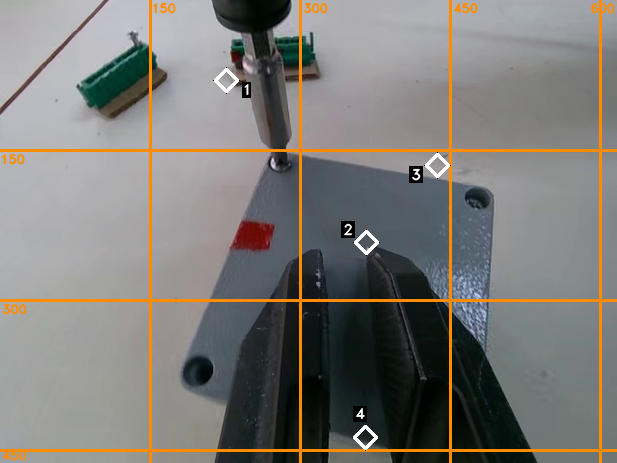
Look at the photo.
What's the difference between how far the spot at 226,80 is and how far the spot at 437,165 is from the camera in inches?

1.8

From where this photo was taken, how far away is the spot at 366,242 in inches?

4.1

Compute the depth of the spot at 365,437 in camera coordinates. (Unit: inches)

3.0

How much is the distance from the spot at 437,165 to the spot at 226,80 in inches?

5.4

